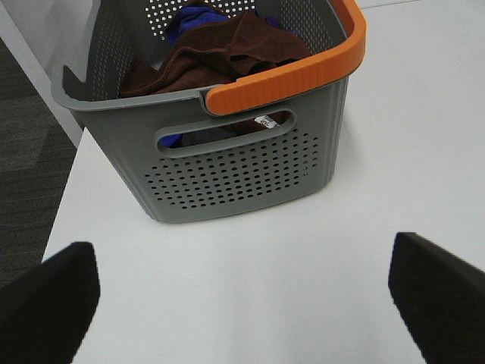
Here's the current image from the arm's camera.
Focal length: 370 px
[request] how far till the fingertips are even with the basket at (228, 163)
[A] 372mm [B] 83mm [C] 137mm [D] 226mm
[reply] D
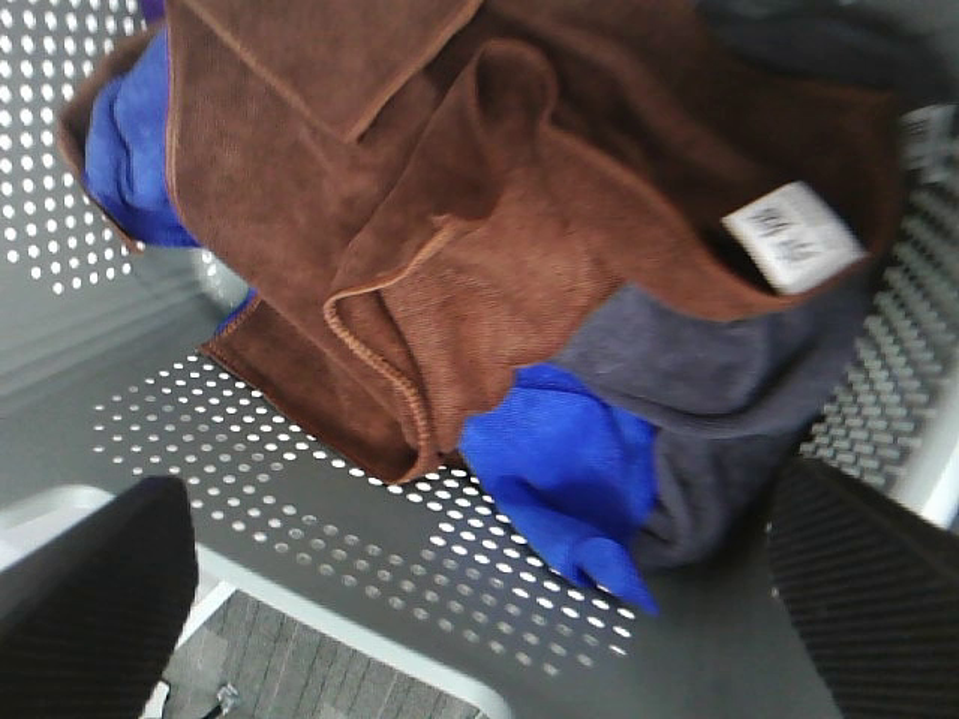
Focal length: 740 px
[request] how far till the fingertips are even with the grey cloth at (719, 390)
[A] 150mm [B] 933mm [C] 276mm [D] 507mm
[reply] A
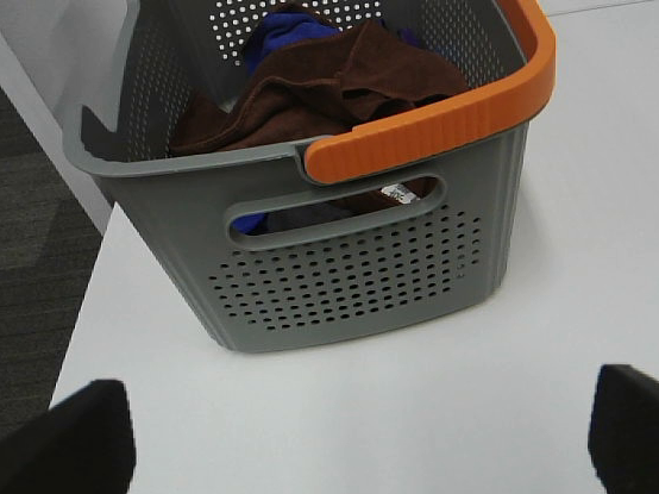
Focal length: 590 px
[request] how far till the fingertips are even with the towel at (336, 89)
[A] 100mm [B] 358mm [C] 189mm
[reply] B
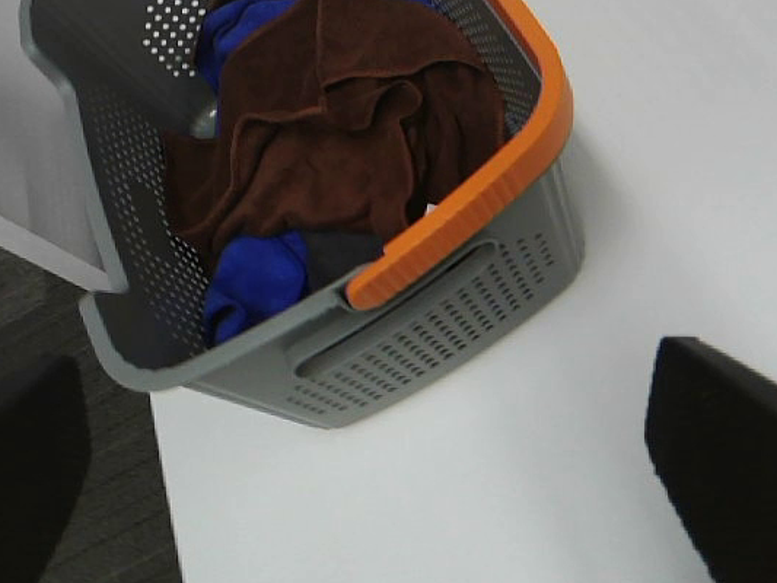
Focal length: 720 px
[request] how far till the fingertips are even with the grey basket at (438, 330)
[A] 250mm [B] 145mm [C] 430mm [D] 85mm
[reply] A
